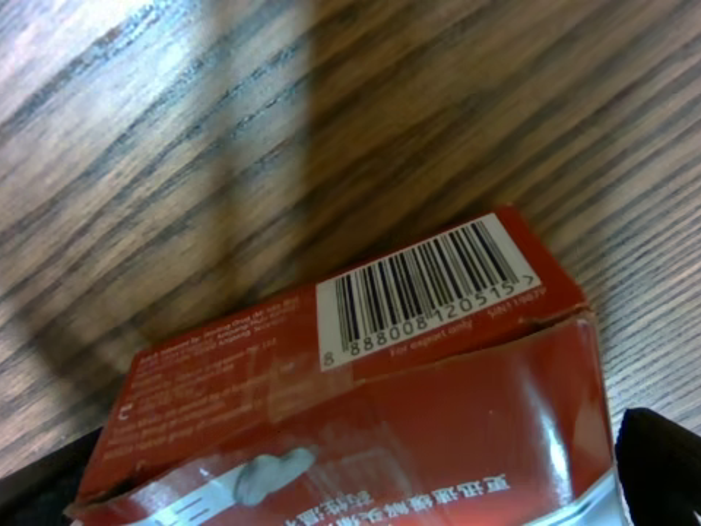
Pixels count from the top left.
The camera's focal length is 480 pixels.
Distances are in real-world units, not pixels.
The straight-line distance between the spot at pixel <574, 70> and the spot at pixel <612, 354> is 6.0 cm.
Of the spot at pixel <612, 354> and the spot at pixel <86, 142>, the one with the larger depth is the spot at pixel <612, 354>.
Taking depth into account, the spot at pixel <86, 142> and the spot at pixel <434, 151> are 5.0 cm apart.
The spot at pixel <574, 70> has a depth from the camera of 6.6 cm.
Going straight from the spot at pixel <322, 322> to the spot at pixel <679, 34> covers 6.7 cm.
